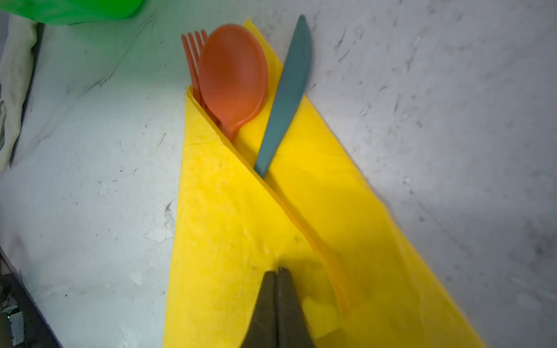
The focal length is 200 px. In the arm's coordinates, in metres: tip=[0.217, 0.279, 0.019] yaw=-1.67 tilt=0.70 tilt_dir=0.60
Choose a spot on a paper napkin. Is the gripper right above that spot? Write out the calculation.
Paper napkin: pixel (241, 225)
Spot straight below the gripper: (279, 275)
Gap right in the picture ≈ -0.017 m
Gap up in the picture ≈ 0.023 m
Picture right, in the arm's axes = (cos(yaw), sin(yaw)) = (cos(-1.67), sin(-1.67)) = (-0.099, -0.995)
Picture up, in the arm's axes = (-sin(yaw), cos(yaw)) = (0.995, -0.099)
Move = gap right × picture right + gap up × picture up = -0.017 × (-0.099, -0.995) + 0.023 × (0.995, -0.099) = (0.025, 0.015) m
New position = tip + move = (0.217, 0.279) + (0.025, 0.015) = (0.242, 0.294) m
Distance to move = √(0.025² + 0.015²) = 0.029 m
Lined up (within 0.02 m)? 0.029 ≥ 0.02, so no
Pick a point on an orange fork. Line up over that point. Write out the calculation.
Orange fork: pixel (193, 51)
Spot straight below the gripper: (279, 275)
Gap right in the picture ≈ -0.046 m
Gap up in the picture ≈ 0.115 m
Picture right, in the arm's axes = (cos(yaw), sin(yaw)) = (cos(-1.67), sin(-1.67)) = (-0.099, -0.995)
Picture up, in the arm's axes = (-sin(yaw), cos(yaw)) = (0.995, -0.099)
Move = gap right × picture right + gap up × picture up = -0.046 × (-0.099, -0.995) + 0.115 × (0.995, -0.099) = (0.119, 0.034) m
New position = tip + move = (0.217, 0.279) + (0.119, 0.034) = (0.336, 0.313) m
Distance to move = √(0.119² + 0.034²) = 0.124 m
Lined up before the move (within 0.02 m)? 0.124 ≥ 0.02, so no
